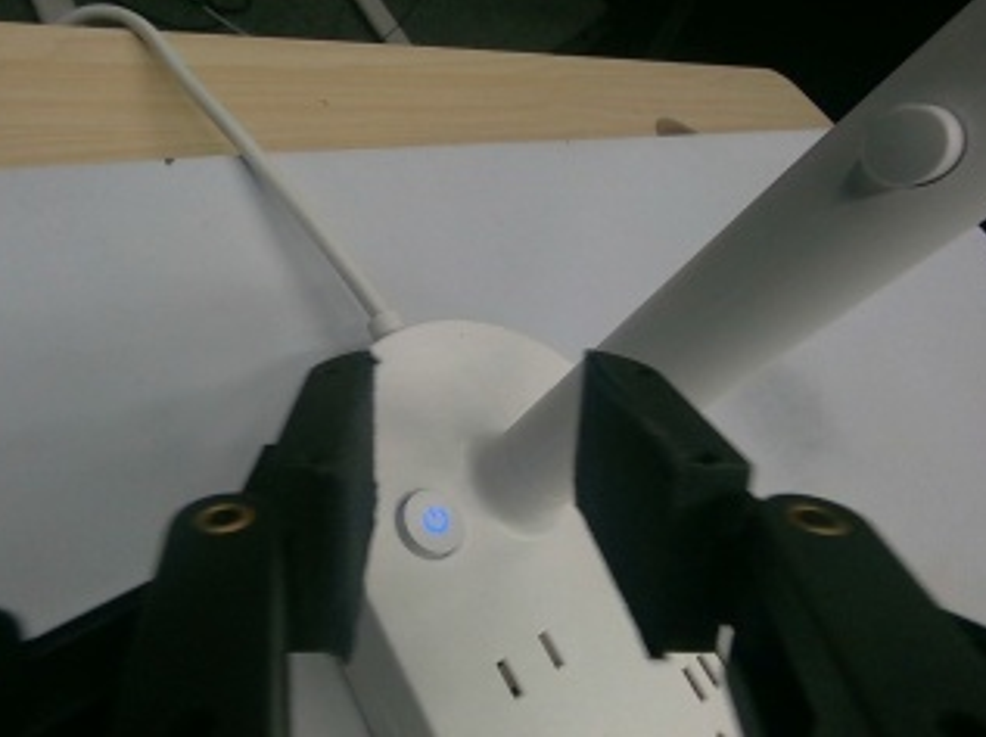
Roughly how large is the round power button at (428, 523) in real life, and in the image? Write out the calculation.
Physical size ≈ 1.5 cm
Edges: (413, 493), (444, 554)
Size in the image = √((444 - 413)² + (554 - 493)²) = 68 px
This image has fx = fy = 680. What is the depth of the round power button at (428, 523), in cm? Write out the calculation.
Depth = focal length · physical size / size in the image = 680 · 1.5 / 68 = 15.0 cm
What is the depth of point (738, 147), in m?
0.411
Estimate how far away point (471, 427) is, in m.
0.171
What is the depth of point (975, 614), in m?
0.267
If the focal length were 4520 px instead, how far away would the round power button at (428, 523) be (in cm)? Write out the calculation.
Depth = focal length · physical size / size in the image = 4520 · 1.5 / 68 = 99.7 cm
